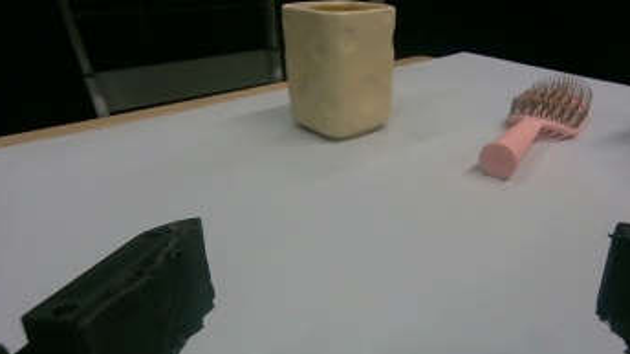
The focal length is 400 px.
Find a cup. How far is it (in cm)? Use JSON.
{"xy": [337, 32], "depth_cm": 31.9}
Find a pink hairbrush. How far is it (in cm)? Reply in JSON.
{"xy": [550, 107], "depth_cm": 38.7}
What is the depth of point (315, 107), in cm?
36.7
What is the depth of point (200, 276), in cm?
8.3
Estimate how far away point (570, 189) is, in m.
0.309
